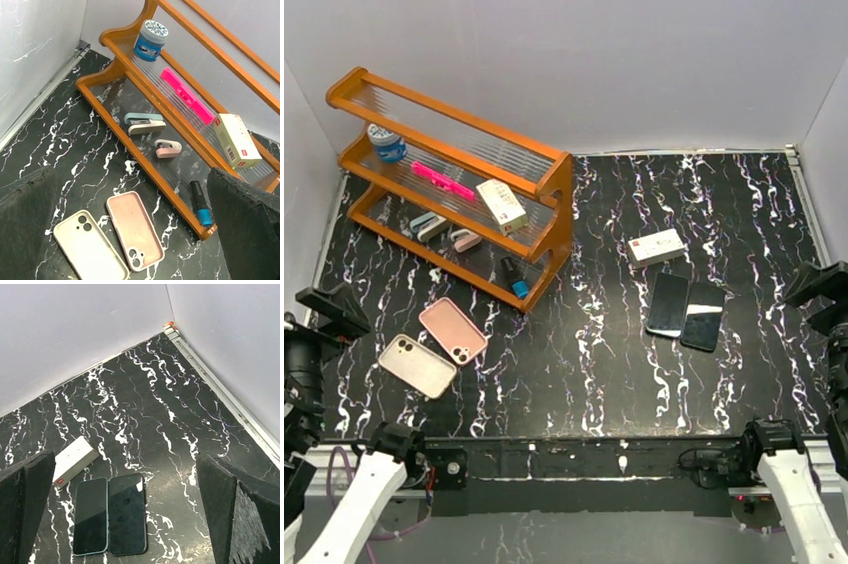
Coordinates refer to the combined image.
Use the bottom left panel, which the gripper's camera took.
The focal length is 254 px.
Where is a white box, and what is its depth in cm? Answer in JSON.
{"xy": [73, 459], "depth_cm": 55.0}
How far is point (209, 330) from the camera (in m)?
0.540
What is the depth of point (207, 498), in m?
0.127
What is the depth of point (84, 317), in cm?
68.1
